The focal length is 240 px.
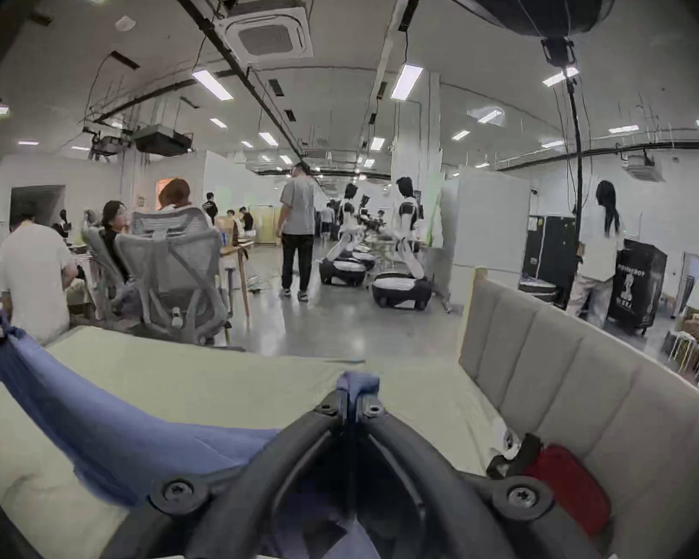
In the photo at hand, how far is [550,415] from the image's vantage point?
359 millimetres

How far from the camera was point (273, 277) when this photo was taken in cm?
388.0

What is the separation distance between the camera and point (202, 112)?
4.914 metres

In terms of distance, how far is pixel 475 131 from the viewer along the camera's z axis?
527.2 centimetres

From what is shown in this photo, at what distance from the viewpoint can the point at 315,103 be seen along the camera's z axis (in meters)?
5.419

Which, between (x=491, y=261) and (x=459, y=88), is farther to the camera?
(x=459, y=88)

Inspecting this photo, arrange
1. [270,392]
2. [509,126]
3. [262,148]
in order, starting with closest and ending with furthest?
[270,392] < [509,126] < [262,148]

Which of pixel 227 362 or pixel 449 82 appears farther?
pixel 449 82

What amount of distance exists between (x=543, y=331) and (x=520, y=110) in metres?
7.436

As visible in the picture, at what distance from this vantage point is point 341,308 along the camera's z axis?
8.920 feet

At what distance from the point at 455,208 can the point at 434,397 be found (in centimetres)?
254.7

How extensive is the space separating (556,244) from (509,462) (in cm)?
388.1

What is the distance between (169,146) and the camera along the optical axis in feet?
14.960

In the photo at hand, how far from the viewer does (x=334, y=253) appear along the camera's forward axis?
12.008ft

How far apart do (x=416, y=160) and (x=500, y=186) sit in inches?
117.63

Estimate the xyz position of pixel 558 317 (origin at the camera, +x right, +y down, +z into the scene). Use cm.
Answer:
(47.3, 8.1, 41.0)

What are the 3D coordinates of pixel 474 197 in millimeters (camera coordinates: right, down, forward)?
(1424, -961, 2462)

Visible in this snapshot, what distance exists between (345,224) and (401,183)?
3.647 feet

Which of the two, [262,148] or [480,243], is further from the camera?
[262,148]

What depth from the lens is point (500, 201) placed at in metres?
2.411

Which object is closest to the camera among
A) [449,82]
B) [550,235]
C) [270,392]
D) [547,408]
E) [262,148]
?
[547,408]

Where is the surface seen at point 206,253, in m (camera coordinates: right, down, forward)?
(-0.617, -0.117, 0.934)

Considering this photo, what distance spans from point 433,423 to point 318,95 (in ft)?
22.830
